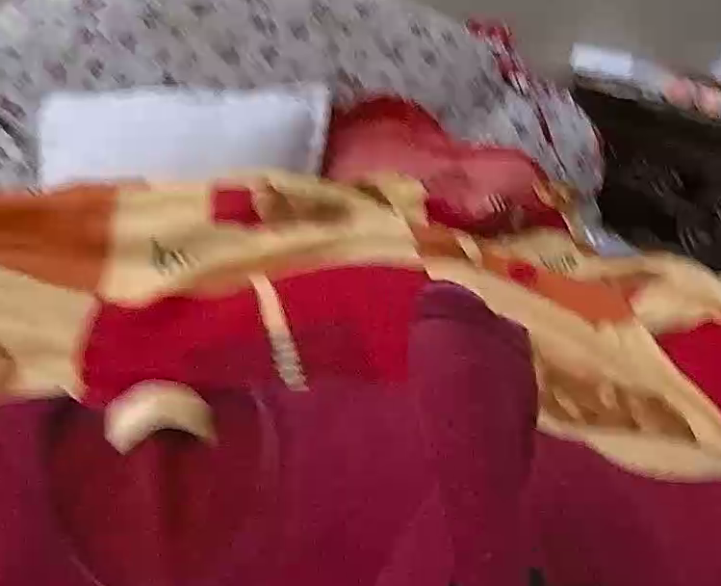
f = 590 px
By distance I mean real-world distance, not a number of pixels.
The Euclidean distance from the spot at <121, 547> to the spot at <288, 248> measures thirty centimetres.
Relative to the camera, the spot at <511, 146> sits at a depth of one hundred centimetres.
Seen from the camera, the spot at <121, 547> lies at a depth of nineteen centimetres.
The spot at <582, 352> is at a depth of forty-six centimetres.
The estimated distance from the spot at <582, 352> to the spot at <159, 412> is thirty-four centimetres.
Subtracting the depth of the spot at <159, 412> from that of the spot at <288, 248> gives twenty-three centimetres.
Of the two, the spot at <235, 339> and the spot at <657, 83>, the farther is the spot at <657, 83>.
